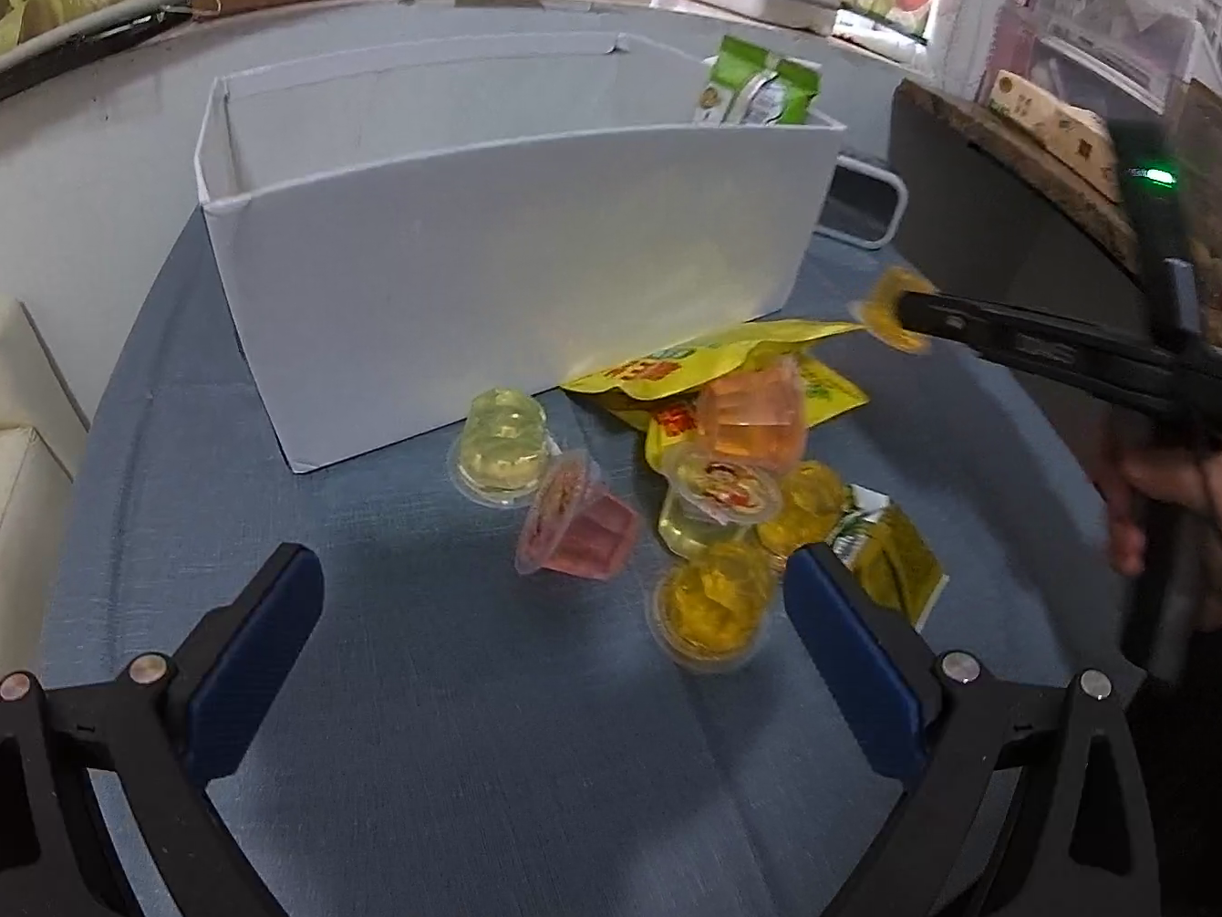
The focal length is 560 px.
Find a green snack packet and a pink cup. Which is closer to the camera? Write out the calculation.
Green snack packet: pixel (751, 85), depth ≈ 26.5 cm
Pink cup: pixel (579, 529), depth ≈ 18.2 cm
Comparison: 18.2 < 26.5
Closer: pink cup
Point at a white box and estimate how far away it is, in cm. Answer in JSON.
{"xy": [442, 221], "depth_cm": 16.8}
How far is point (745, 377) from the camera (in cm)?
19.6
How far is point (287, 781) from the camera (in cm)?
12.7
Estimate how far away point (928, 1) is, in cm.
54.5
